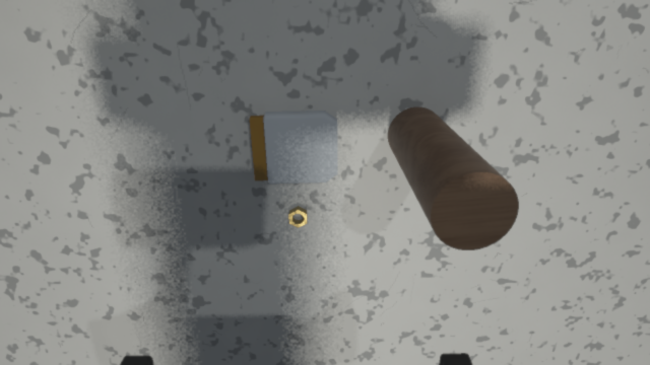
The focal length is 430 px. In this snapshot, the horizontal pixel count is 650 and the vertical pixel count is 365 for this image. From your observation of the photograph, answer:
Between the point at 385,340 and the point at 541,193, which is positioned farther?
the point at 385,340

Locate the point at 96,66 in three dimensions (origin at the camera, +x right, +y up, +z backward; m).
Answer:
(-0.108, 0.055, -0.201)

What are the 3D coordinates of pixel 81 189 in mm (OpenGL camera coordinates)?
(-129, -4, -226)

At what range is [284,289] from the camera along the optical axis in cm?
25.5

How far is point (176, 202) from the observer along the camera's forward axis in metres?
0.230

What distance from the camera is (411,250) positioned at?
0.246 m

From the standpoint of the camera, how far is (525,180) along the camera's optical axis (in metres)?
0.230

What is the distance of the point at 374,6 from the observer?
194mm

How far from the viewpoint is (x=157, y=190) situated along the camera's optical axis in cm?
22.7

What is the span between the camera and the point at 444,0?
0.193m

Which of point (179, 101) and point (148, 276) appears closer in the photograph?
point (179, 101)

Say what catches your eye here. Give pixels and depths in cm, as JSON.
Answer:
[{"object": "plug", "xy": [294, 146], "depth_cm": 21.0}, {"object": "cylinder", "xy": [452, 181], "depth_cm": 13.3}, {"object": "nut", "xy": [296, 221], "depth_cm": 23.4}]

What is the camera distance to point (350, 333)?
26.9cm

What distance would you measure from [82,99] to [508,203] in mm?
196

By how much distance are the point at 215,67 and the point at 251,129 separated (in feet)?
0.110

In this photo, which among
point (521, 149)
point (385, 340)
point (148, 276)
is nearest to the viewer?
point (521, 149)

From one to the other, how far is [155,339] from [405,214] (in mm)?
174

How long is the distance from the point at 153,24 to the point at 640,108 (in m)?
0.242
